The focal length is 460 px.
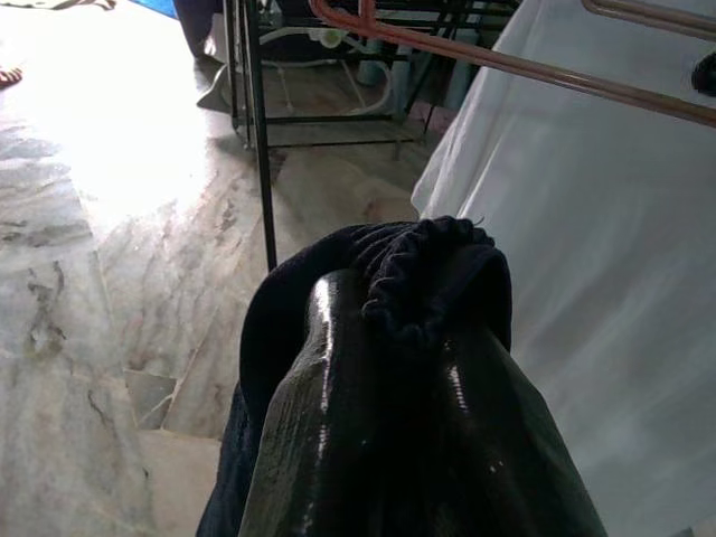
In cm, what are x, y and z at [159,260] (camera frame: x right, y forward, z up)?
(-43.8, 98.1, 1.8)

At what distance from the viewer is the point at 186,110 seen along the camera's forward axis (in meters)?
1.38

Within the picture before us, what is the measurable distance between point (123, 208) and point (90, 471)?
2.000 ft

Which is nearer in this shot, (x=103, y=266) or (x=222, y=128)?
(x=103, y=266)

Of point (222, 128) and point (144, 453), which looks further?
point (222, 128)

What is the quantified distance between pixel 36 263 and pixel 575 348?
1.02 metres

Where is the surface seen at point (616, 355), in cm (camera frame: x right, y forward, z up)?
(23.0, 40.0, -7.8)

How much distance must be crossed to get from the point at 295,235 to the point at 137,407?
19.75 inches

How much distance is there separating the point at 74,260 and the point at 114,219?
0.14 meters

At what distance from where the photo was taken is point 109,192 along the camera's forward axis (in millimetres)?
1099

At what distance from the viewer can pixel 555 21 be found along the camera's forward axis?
0.979ft

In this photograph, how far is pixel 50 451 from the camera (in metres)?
0.70

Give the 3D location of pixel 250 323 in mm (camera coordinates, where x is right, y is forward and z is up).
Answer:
(-28, 116, -14)

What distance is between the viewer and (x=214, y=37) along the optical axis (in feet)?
4.38

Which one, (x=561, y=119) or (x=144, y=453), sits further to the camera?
(x=144, y=453)

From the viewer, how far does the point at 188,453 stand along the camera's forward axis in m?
0.73

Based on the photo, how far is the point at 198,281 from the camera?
956 mm

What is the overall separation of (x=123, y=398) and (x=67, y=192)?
590mm

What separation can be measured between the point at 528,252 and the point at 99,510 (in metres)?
0.70

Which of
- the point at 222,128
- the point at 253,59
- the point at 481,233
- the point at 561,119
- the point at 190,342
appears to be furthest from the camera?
the point at 222,128

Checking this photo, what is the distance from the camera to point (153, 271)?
959 millimetres

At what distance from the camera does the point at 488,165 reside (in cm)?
36.8

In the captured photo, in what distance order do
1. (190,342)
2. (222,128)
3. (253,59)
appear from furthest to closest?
(222,128) → (190,342) → (253,59)
